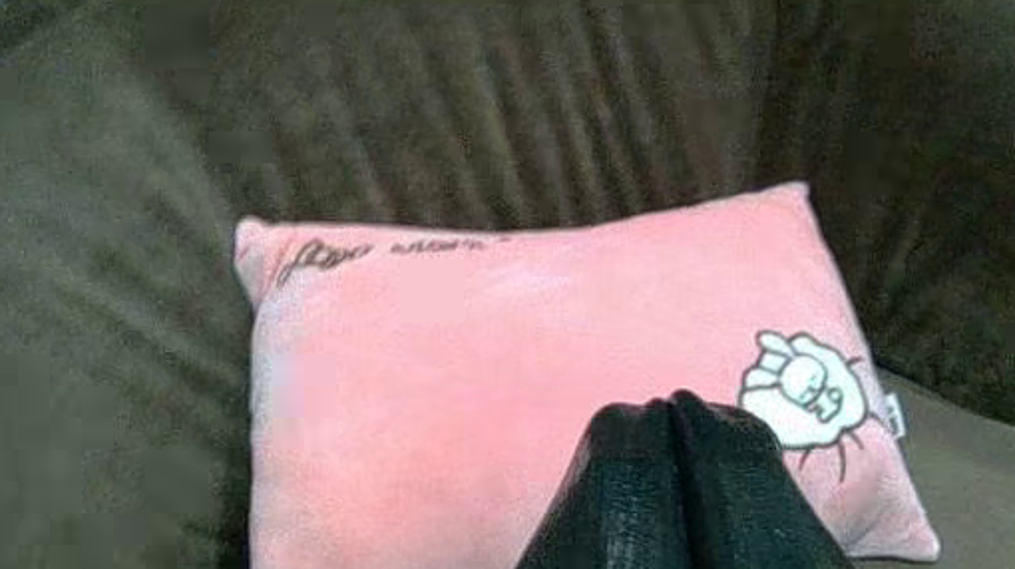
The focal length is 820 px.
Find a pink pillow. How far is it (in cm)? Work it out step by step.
Position in the image: (434, 369)
Edges: (252, 447), (862, 342)
Apparent size = √((862 - 252)² + (447 - 342)²) = 619 px
True size ≈ 36.9 cm
Distance from the camera = focal length · true size / apparent size = 820 · 36.9 / 619 = 48.9 cm
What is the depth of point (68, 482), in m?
0.439
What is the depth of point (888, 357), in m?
0.622
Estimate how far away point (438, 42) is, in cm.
55.1
